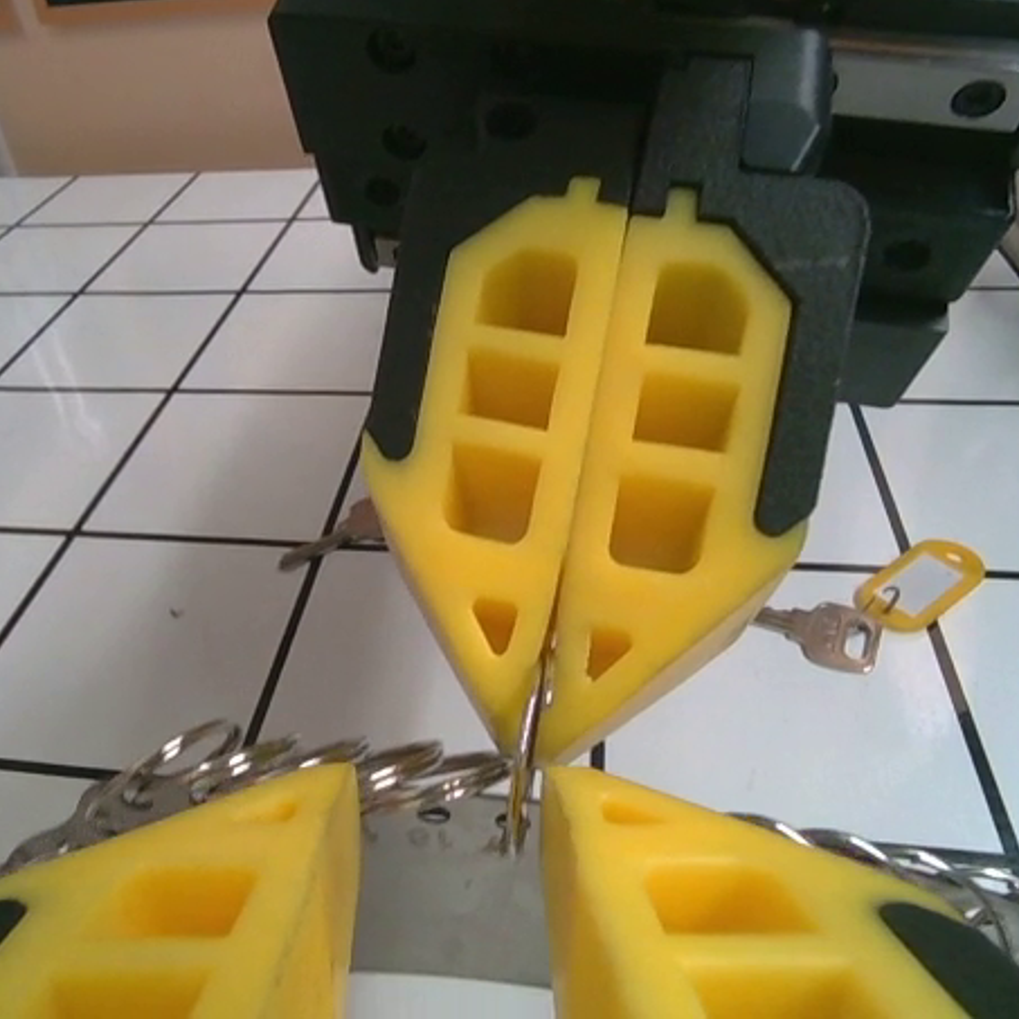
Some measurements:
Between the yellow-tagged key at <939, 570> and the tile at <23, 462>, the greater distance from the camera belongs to the tile.
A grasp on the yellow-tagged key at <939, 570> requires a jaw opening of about 2.2cm.
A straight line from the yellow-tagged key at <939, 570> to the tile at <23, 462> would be 35.7cm long.
